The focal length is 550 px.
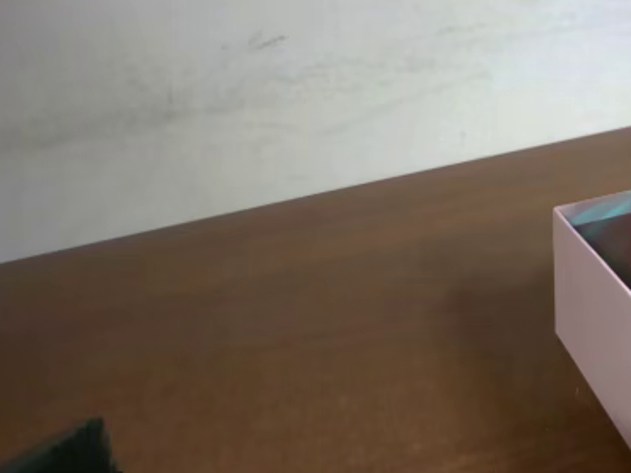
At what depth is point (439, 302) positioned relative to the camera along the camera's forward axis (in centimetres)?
40.5

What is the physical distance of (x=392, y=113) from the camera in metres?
0.603

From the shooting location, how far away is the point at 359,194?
0.610 meters

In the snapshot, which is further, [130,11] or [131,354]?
[130,11]

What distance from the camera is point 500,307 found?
1.254 feet

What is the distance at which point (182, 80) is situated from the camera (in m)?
0.592

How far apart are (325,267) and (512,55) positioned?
0.311 m

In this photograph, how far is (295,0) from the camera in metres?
0.556

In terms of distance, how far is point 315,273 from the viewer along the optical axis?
0.487 meters

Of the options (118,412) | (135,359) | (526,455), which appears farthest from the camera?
(135,359)

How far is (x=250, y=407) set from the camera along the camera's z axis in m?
0.361

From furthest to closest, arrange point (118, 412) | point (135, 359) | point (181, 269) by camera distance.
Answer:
point (181, 269)
point (135, 359)
point (118, 412)

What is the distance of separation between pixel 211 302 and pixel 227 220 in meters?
0.167

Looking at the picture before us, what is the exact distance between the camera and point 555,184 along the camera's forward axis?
524mm

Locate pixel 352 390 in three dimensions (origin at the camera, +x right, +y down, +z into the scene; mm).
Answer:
(24, 98, 348)

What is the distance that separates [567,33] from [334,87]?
0.255 metres

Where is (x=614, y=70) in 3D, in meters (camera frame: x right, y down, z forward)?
(0.331, -0.185, 0.577)

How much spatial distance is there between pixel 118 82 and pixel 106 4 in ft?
0.242

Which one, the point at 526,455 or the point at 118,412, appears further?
the point at 118,412

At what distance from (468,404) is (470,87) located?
0.388 metres

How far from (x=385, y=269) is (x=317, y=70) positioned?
241 mm

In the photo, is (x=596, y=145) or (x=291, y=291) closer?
(x=291, y=291)

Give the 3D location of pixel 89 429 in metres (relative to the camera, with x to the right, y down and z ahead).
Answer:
(-0.036, 0.031, 0.093)
